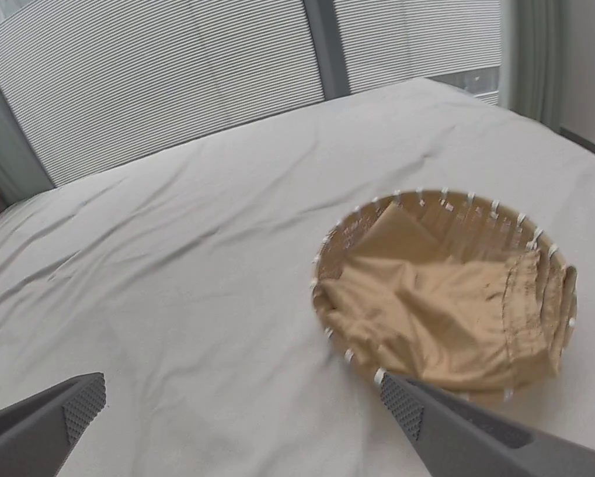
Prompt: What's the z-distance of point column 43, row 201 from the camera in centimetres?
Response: ~96 centimetres.

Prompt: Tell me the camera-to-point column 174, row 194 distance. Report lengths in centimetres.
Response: ~73 centimetres.

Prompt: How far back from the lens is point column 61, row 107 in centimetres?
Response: ~98 centimetres.

